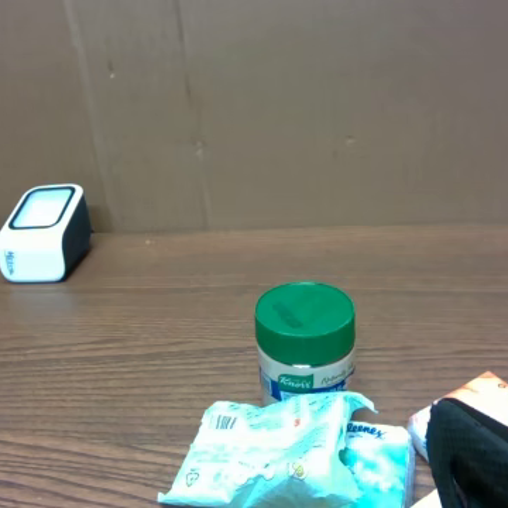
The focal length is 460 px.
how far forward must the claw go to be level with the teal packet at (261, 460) 11.5cm.
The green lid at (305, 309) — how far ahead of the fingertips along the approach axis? 18.6cm.
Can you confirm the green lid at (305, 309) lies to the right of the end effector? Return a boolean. True
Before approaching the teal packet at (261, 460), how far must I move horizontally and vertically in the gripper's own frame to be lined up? Right: 2.9cm, down: 14.4cm.
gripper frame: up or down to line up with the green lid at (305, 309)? Down.
